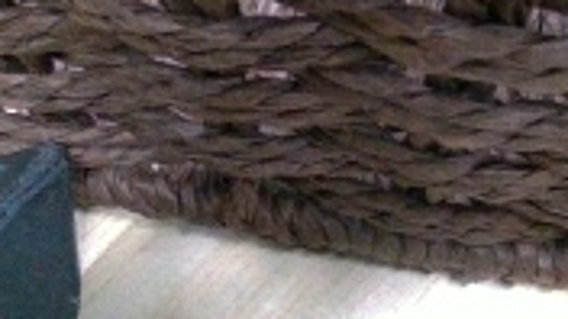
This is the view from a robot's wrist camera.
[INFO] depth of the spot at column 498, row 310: 10.1 centimeters
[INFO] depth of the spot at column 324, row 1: 5.9 centimeters
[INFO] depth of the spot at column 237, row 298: 10.4 centimeters
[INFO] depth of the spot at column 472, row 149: 7.3 centimeters
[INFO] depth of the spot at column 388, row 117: 7.2 centimeters
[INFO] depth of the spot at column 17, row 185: 7.6 centimeters
